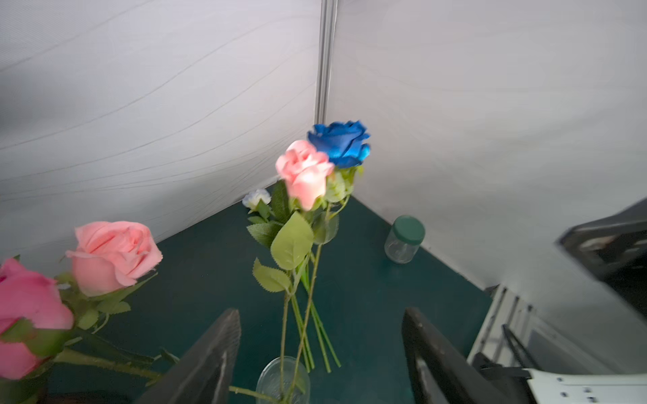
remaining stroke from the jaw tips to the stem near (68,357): 0.029 meters
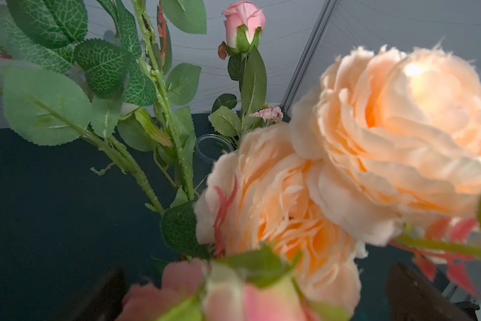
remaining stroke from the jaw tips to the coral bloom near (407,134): 0.018 meters
